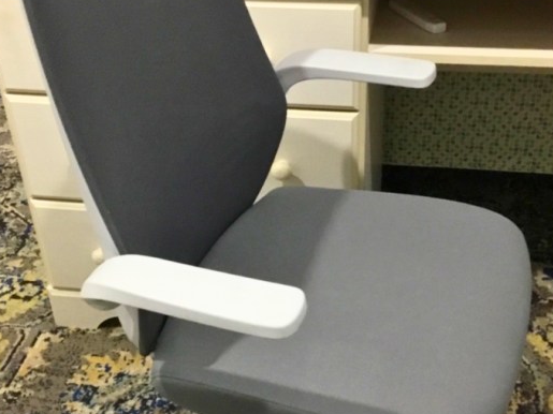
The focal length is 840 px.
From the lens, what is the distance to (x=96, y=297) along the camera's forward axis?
2.84ft

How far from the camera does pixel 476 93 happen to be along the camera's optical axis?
1.85 meters

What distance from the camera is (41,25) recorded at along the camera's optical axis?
32.9 inches

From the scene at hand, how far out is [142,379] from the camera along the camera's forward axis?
1.59m

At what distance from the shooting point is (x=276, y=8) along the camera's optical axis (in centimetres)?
132

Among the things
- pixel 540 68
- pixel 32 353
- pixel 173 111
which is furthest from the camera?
pixel 32 353

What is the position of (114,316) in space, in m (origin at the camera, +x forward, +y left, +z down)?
(1.71, 0.33, 0.22)

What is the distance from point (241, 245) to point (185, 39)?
0.29m

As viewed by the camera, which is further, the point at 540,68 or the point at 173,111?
the point at 540,68

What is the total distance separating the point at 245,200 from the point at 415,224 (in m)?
0.24

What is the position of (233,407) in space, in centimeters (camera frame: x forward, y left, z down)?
(94, 5, 22)

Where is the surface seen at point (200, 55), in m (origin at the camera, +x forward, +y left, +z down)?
(1.07, 0.10, -0.19)

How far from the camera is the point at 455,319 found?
0.99 meters

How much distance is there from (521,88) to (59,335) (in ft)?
3.63

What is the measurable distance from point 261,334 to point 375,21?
0.80 metres

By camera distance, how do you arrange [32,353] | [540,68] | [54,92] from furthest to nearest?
1. [32,353]
2. [540,68]
3. [54,92]

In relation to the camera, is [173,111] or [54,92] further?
[173,111]

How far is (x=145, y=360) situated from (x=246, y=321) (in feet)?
2.97

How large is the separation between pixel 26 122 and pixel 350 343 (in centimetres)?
78

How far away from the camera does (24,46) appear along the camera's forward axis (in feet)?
4.55

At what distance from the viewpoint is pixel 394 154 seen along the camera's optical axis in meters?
1.98

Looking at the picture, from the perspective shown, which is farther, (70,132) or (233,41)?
(233,41)

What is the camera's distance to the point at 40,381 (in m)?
1.60
